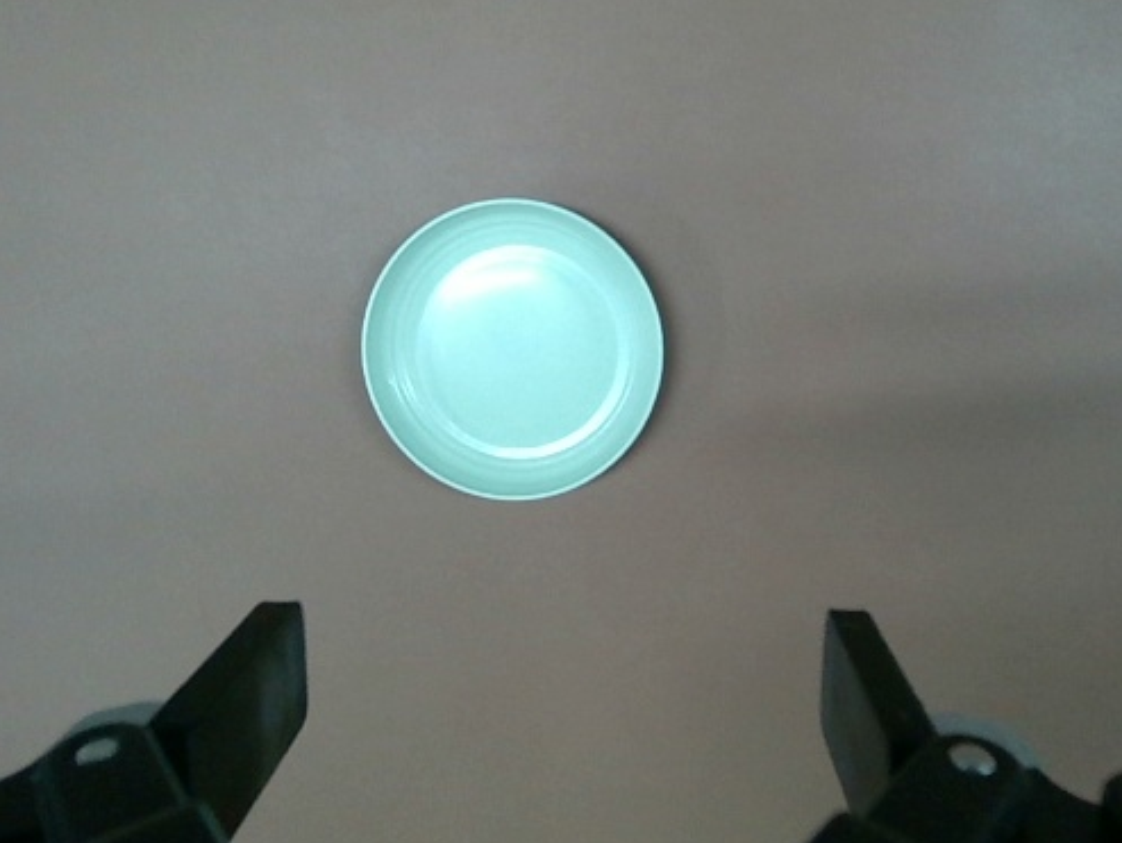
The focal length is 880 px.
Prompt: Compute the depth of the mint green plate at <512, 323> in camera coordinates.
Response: 59.7 cm

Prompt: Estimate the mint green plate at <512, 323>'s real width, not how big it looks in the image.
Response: 19.9 cm

